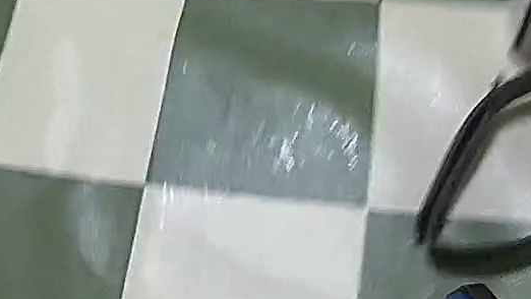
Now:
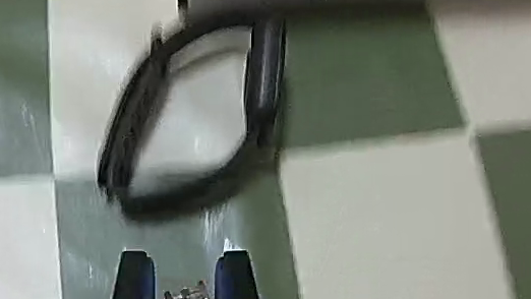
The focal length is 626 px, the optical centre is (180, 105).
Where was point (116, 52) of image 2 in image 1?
[444, 85]
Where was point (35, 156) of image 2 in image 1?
[350, 182]
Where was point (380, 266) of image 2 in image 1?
out of view
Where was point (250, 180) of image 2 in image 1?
out of view
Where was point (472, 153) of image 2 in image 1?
out of view
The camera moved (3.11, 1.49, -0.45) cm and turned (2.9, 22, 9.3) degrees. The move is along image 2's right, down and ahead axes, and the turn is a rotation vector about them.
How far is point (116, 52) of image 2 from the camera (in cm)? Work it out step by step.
Same point in image 1: (444, 85)
Lens distortion: too large to triangulate
Estimated depth: about 22.4 cm
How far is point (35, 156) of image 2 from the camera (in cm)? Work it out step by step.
Same point in image 1: (350, 182)
Lens distortion: too large to triangulate
Estimated depth: about 20.7 cm
